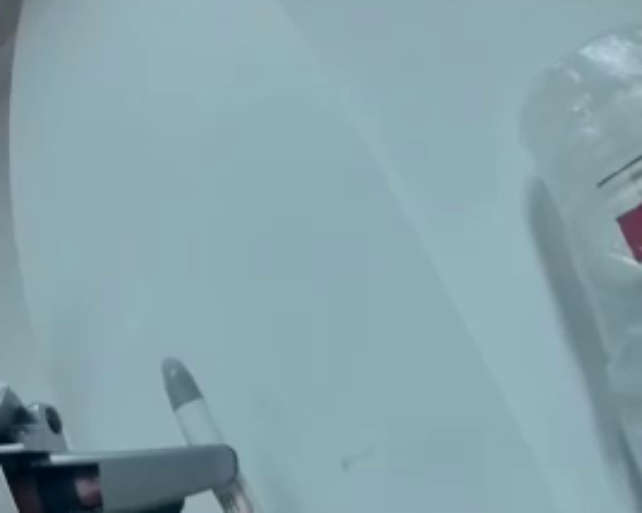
Prompt: Which sits closer to the camera, point (168, 111) or point (286, 123), in this frame?
Response: Point (286, 123)

Prompt: Compare the depth of point (341, 490) and point (144, 274); which is closer to the camera?
Response: Point (341, 490)

Prompt: Work out whether point (130, 264) or point (164, 425) is the more distant one.
Response: Point (130, 264)

